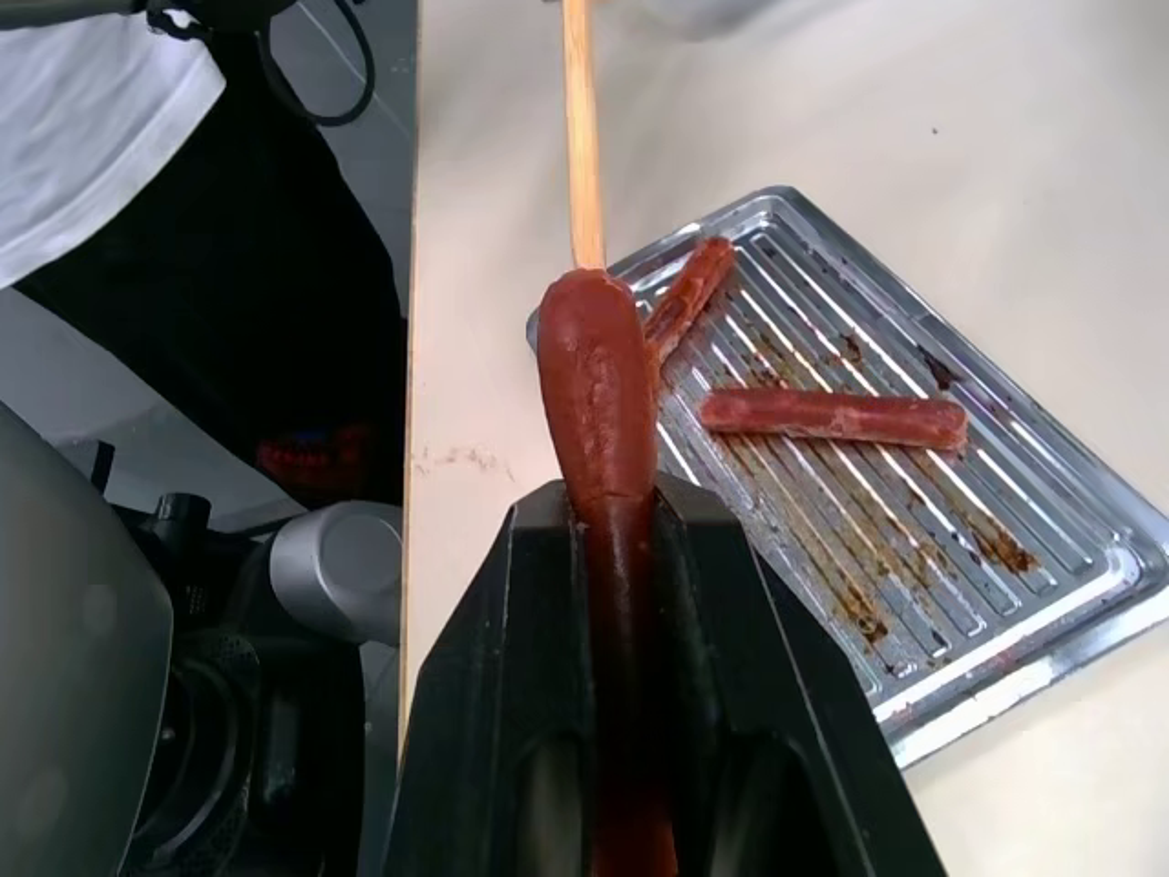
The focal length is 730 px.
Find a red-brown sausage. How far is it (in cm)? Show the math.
Pixel: (764, 410)
Endpoints: (702, 405), (966, 427)
Span in pixels = √((966 - 702)² + (427 - 405)²) = 265 px
Actual span ≈ 8.8 cm
Distance = focal length × actual span / span in pixels = 730 × 8.8 / 265 = 24.2 cm
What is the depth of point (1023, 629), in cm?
21.5
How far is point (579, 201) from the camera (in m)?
0.117
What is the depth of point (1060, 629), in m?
0.212
